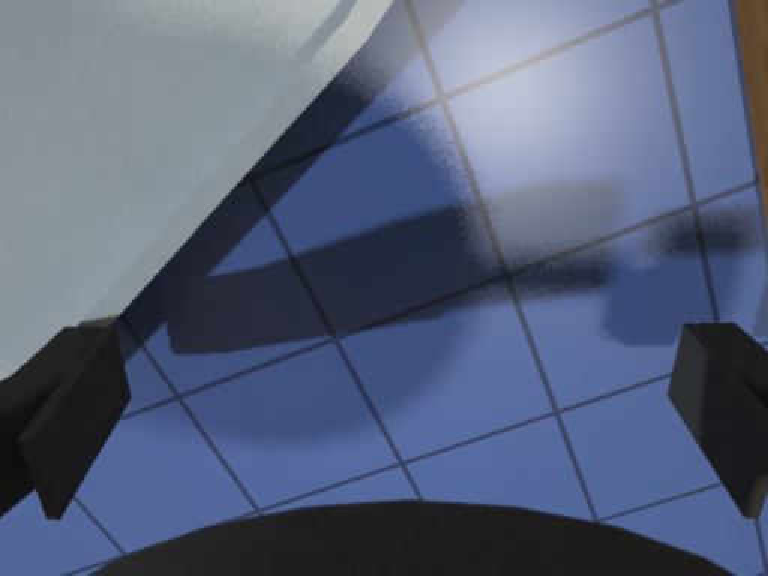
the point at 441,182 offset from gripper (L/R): right: 0.8 cm
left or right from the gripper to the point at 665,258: right
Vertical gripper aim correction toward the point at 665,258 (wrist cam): up
